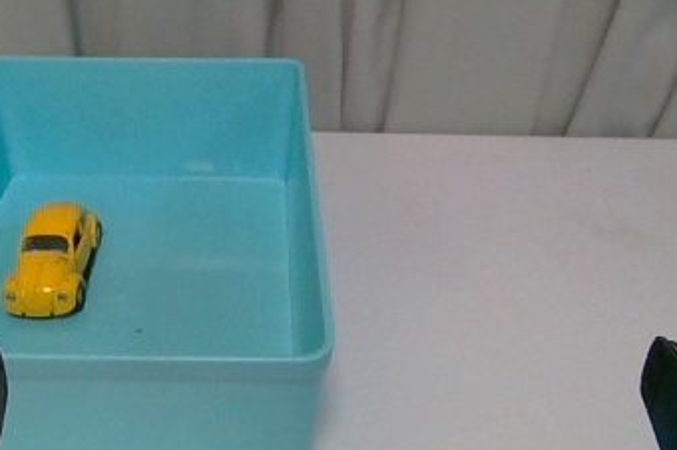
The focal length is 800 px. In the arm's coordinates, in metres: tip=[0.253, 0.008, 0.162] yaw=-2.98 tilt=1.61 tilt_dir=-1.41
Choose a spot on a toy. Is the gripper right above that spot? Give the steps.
Toy: pixel (52, 259)
Where the gripper would land: below the picture
Offset right in the picture ≈ -0.117 m
Offset up in the picture ≈ 0.318 m
Picture right, in the arm's axes = (cos(yaw), sin(yaw)) = (cos(-2.98), sin(-2.98)) = (-0.987, -0.161)
Picture up, in the arm's axes = (-sin(yaw), cos(yaw)) = (0.161, -0.987)
Move = offset right × picture right + offset up × picture up = -0.117 × (-0.987, -0.161) + 0.318 × (0.161, -0.987) = (0.167, -0.295) m
Target = tip + move = (0.253, 0.008) + (0.167, -0.295) = (0.420, -0.287) m
Length of the move = √(0.167² + (-0.295)²) = 0.339 m
Lined up (within 0.02 m)? 0.339 ≥ 0.02, so no
